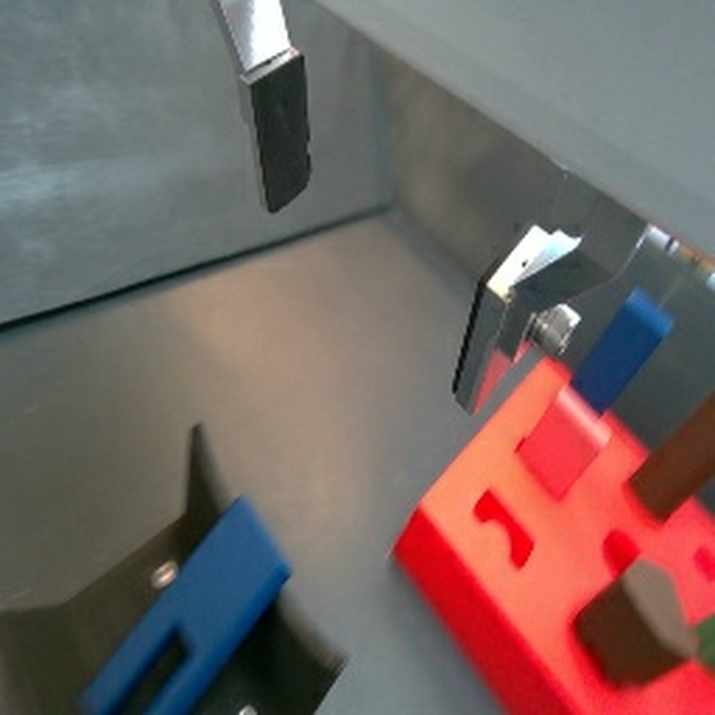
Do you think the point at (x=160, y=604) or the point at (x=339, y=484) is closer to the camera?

the point at (x=160, y=604)

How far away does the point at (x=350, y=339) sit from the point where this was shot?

about 43.6 cm

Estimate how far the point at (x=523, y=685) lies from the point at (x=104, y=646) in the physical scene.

about 24.1 cm

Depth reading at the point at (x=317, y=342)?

about 41.6 cm

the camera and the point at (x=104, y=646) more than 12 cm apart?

yes

